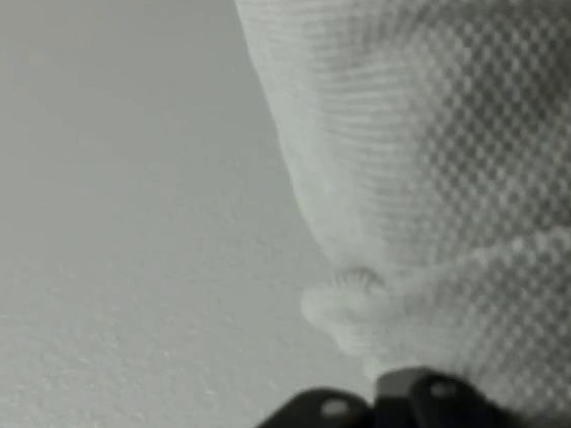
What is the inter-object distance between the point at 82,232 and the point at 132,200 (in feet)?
0.20

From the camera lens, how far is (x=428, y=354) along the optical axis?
12.8 cm

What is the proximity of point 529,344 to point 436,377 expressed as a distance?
0.064 feet

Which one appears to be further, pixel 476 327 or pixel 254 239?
pixel 254 239

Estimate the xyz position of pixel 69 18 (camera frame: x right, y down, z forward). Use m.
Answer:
(-0.314, -0.287, 1.191)

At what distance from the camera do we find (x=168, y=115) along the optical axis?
2.882 feet

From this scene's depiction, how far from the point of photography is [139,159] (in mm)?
845

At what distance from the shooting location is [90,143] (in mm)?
917

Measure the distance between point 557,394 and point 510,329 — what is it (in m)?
0.01

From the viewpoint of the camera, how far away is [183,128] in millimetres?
846

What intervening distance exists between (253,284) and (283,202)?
89mm

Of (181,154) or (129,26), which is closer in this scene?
(181,154)

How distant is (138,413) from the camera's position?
60.2cm

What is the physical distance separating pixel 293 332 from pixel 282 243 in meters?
0.10

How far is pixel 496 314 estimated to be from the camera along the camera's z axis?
11.3cm

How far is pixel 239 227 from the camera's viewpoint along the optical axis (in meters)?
0.69

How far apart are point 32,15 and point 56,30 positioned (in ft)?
0.36

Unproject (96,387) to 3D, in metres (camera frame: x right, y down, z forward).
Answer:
(-0.156, 0.146, 0.640)

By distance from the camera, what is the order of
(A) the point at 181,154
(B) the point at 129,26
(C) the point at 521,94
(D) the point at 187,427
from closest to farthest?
(C) the point at 521,94, (D) the point at 187,427, (A) the point at 181,154, (B) the point at 129,26

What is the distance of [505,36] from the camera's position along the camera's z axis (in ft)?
0.35

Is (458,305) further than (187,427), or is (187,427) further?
(187,427)

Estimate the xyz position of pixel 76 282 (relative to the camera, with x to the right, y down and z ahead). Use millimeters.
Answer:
(-198, 67, 748)

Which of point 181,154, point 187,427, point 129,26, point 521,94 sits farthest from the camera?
point 129,26
